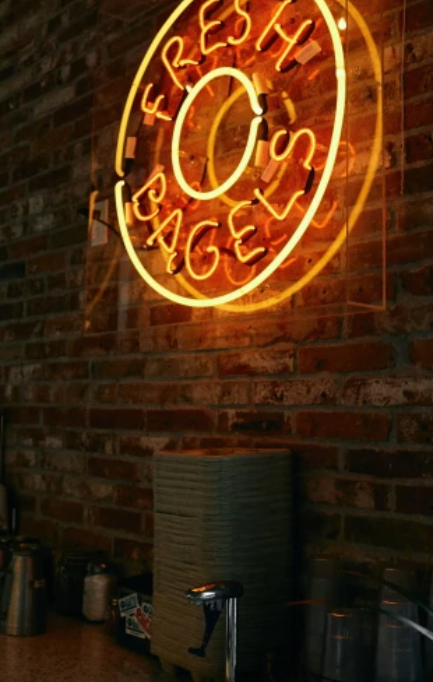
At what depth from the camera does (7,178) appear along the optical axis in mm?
3281

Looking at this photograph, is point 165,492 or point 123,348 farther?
point 123,348

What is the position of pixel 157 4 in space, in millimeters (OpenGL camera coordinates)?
(-170, 965, -2476)

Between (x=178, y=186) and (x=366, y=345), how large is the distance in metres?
0.75

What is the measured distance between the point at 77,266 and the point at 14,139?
734mm

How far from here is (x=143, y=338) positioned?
2.49 meters

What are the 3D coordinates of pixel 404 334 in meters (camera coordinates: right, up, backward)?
(0.39, 0.01, -1.77)

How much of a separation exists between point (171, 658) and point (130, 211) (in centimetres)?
120

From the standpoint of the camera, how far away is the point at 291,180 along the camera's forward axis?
6.46 feet

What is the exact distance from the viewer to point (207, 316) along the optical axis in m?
2.26

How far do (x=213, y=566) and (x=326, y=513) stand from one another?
315 mm

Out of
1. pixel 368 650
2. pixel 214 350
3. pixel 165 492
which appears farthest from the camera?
pixel 214 350

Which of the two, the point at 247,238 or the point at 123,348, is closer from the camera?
the point at 247,238

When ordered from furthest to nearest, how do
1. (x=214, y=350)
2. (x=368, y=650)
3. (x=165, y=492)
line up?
1. (x=214, y=350)
2. (x=165, y=492)
3. (x=368, y=650)

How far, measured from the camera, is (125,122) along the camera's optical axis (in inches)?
93.5

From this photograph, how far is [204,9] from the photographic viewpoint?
2.19 m

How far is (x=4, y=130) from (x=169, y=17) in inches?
49.6

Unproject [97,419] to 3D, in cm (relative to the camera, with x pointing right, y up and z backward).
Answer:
(-38, -25, -266)

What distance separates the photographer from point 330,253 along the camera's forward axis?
190 cm

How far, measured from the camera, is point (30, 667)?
1.89 metres

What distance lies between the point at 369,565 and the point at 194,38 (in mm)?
1404

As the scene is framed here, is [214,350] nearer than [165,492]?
No

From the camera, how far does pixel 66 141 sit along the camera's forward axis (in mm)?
2950
